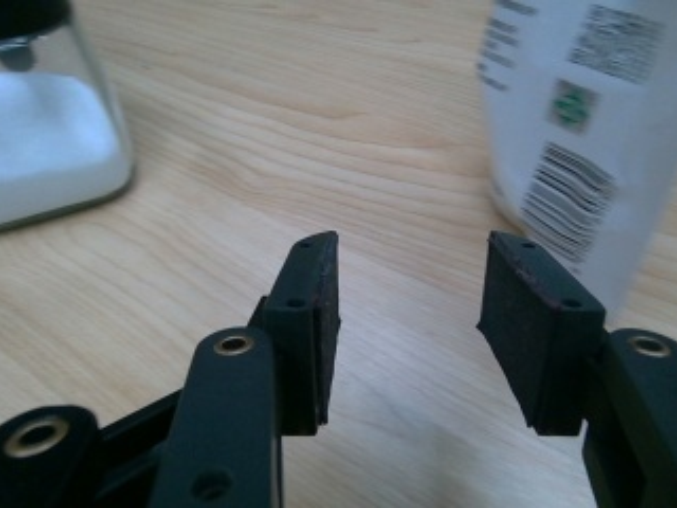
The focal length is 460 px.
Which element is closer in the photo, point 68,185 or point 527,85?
point 527,85

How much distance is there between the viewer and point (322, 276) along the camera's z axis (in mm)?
86

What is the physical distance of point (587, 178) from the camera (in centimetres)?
12.6

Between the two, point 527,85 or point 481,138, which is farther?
point 481,138

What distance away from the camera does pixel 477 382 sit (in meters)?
0.130

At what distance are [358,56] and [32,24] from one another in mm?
178

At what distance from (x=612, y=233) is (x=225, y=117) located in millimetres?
186

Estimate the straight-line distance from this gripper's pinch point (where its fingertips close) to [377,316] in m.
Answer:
0.040

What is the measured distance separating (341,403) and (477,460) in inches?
1.53

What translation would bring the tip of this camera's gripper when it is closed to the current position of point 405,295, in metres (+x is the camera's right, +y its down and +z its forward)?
(0.005, 0.007, 0.042)

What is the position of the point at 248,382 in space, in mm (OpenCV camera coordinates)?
(-12, 17, 63)

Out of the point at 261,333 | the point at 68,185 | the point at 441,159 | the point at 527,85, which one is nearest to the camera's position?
the point at 261,333

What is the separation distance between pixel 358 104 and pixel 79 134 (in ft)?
0.418

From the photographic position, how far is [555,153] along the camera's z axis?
13.2cm

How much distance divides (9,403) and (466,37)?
0.299 meters

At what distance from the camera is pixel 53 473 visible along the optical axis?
2.05 inches

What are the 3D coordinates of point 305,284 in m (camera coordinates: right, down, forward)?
(-0.006, 0.005, 0.081)

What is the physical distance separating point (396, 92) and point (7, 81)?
0.169m

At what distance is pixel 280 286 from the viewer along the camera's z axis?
0.265 feet

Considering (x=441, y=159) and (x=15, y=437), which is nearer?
(x=15, y=437)

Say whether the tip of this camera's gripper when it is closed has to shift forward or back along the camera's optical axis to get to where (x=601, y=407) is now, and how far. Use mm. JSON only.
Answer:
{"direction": "back", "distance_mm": 45}

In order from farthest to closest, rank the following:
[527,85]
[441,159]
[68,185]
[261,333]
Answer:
[441,159], [68,185], [527,85], [261,333]

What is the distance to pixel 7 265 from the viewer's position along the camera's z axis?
0.569ft

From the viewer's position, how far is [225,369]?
6.6 centimetres

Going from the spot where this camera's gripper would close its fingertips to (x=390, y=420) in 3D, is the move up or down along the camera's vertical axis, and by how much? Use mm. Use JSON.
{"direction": "down", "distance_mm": 39}

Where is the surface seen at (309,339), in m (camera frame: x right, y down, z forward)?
(-0.004, 0.014, 0.073)

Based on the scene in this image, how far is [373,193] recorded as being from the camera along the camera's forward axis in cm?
19.0
